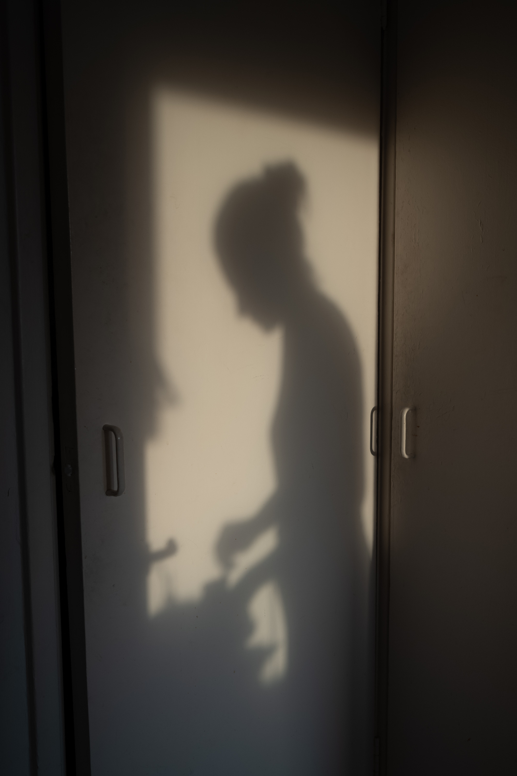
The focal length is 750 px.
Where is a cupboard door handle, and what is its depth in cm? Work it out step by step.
Pixel: (117, 457)
Edge pixels: (112, 426), (118, 495)
Apparent size = √((118 − 112)² + (495 − 426)²) = 69 px
Actual size ≈ 11.8 cm
Depth = focal length × actual size / apparent size = 750 × 11.8 / 69 = 128.3 cm
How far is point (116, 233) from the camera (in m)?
1.260
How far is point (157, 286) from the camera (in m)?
1.304
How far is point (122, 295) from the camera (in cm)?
127.3
